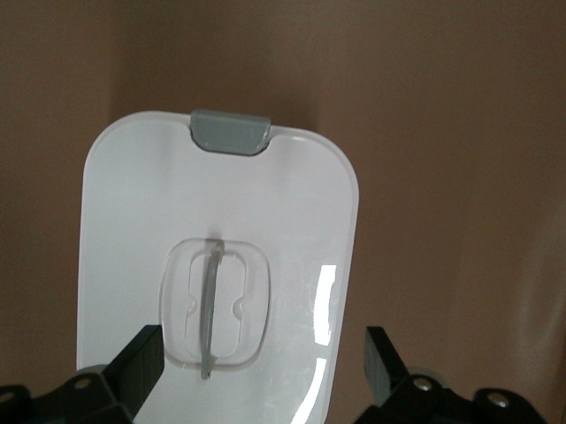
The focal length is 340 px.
The camera's distance to the lid at (133,221) comes out to 28.5 centimeters.
Along where the gripper points, the separation between its tips and the handle at (210,300) is 13.5 centimeters.
In its own frame, the gripper should go toward the lid at (133,221) by 11.8 centimeters left and 4.7 centimeters up.
The side offset from the fingertips to the handle at (210,300) works out to 5.6 centimeters left.
